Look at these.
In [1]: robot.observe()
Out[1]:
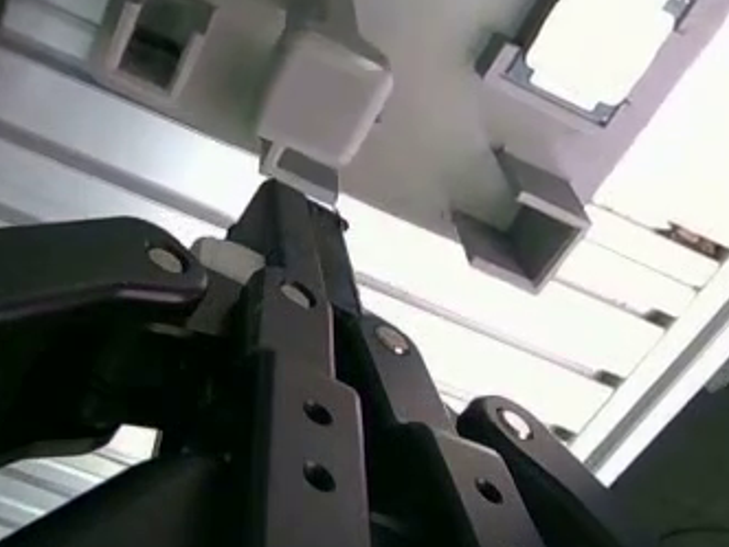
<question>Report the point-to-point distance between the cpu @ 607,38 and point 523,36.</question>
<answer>about 30 mm</answer>
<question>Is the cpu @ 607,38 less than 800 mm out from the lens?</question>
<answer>yes</answer>
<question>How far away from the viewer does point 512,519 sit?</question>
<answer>about 93 mm</answer>
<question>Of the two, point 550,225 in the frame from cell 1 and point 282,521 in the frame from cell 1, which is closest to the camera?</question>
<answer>point 282,521 in the frame from cell 1</answer>
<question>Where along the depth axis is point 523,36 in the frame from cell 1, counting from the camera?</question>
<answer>about 343 mm</answer>
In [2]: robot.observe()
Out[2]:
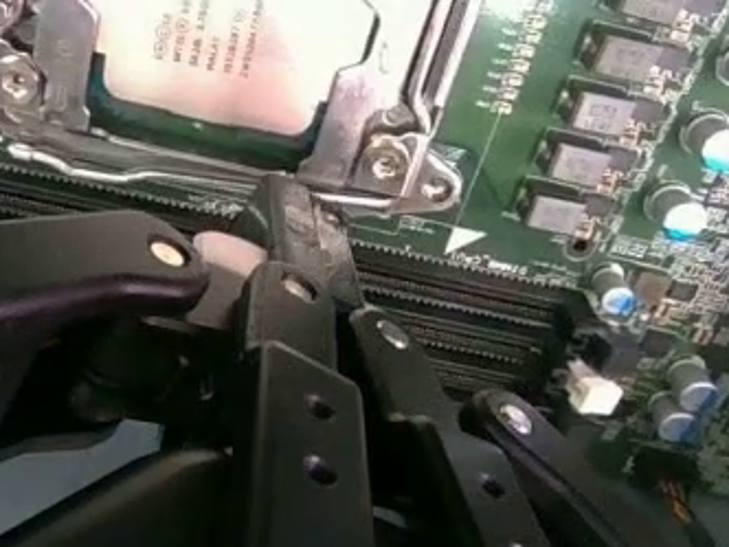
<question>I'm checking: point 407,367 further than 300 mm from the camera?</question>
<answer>no</answer>
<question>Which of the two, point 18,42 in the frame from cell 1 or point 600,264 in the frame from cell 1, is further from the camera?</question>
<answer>point 600,264 in the frame from cell 1</answer>
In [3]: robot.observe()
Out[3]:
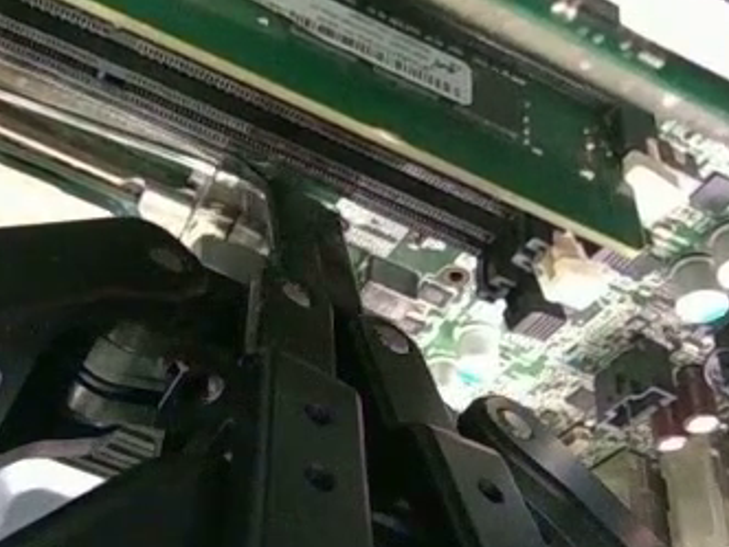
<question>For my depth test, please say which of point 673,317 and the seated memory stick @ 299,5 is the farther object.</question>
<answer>point 673,317</answer>
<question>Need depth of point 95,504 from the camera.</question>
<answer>about 74 mm</answer>
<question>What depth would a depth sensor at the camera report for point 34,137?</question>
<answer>about 146 mm</answer>
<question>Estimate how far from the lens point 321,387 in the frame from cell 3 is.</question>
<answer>about 96 mm</answer>
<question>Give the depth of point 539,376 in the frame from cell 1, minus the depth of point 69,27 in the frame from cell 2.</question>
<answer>300 mm</answer>
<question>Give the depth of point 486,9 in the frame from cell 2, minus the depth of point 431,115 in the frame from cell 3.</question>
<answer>47 mm</answer>
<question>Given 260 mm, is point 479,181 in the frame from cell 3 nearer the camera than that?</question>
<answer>yes</answer>
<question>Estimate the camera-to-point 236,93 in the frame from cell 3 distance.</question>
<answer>about 142 mm</answer>
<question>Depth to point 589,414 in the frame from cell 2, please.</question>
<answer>about 188 mm</answer>
